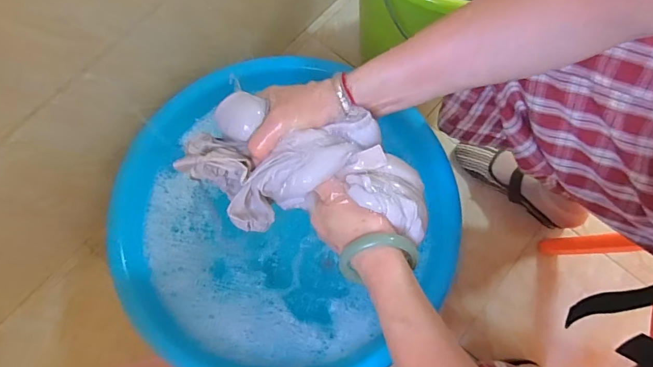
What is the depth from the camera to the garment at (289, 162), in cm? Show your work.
Edge pixels: (173, 163), (426, 207)
Actual size across the view ≈ 23.5 cm
Apparent size = √((426 - 173)² + (207 - 163)²) = 257 px
Focal length ≈ 400 px
Distance = focal length · actual size / apparent size = 400 · 23.5 / 257 = 36.6 cm
